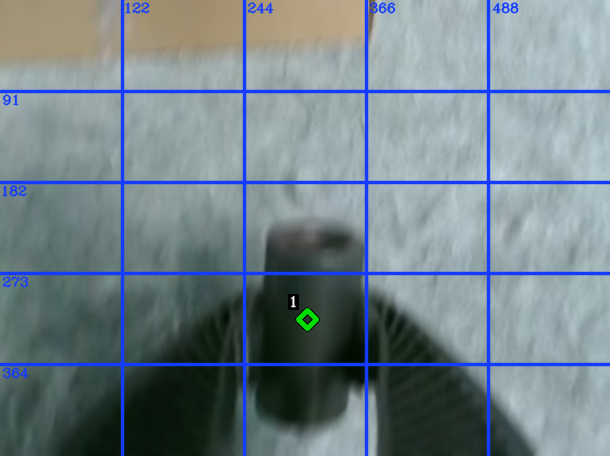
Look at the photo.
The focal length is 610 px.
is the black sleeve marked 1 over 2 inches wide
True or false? false
